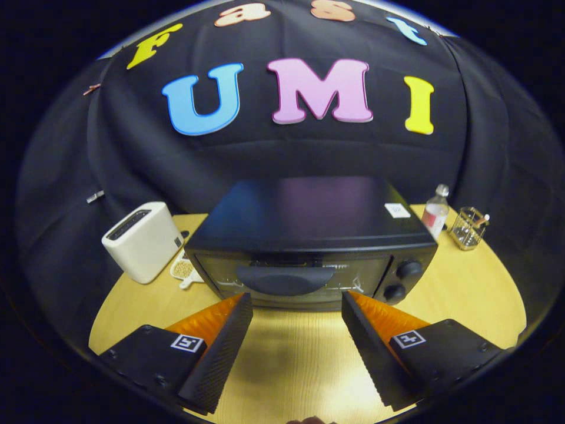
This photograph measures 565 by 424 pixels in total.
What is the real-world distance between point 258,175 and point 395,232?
0.615 meters

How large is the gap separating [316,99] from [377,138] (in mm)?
296

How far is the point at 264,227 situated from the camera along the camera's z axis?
9.59 inches

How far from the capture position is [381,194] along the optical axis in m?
0.299

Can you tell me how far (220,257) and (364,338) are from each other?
7.36 inches

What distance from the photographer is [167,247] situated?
1.455ft

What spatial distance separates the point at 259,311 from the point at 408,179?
2.746 ft

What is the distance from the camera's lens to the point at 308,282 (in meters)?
0.189

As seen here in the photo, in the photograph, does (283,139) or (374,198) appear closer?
(374,198)

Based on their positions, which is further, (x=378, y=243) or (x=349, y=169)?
(x=349, y=169)

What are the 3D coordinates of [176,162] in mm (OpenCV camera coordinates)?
(-446, -239, 699)

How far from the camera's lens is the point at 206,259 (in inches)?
8.94

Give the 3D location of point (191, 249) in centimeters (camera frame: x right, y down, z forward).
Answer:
(-11.5, 5.3, 22.1)

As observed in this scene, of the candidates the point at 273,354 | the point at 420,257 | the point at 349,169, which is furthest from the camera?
the point at 349,169

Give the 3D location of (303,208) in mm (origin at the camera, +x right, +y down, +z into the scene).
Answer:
(31, -6, 278)

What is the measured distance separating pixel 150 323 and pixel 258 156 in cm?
69.6

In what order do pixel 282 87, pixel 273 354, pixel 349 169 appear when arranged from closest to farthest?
pixel 273 354 < pixel 282 87 < pixel 349 169

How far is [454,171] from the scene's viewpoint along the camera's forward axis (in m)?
0.683

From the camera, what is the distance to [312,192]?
32.2cm

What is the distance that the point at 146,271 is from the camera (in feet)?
1.201

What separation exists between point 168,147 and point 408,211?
0.840 m

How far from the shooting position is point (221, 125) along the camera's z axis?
637mm

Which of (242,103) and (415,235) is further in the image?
(242,103)
